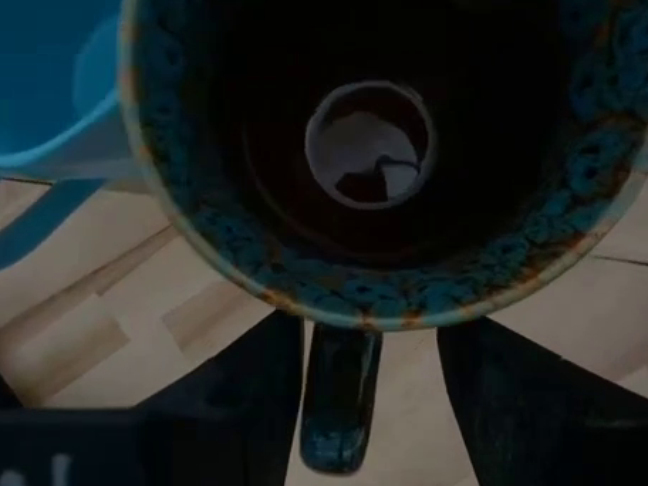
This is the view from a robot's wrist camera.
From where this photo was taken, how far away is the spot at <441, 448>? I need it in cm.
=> 34.9 centimetres, roughly.
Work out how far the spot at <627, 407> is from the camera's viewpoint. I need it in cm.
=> The camera is 5.9 centimetres from the spot at <627, 407>.
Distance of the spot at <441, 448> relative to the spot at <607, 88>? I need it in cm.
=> Approximately 33.1 centimetres.
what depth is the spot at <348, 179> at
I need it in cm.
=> 14.8 centimetres or so.
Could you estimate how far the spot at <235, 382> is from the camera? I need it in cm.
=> About 6.6 centimetres from the camera.
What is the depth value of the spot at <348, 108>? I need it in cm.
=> Roughly 14.8 centimetres.
